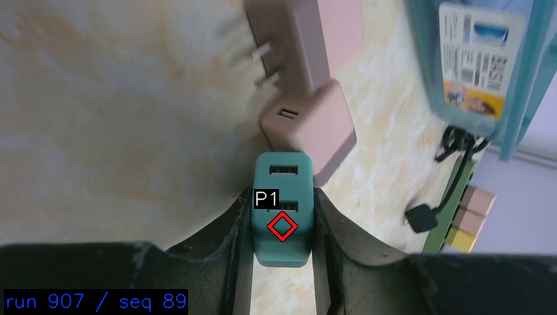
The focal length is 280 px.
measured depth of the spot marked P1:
11 centimeters
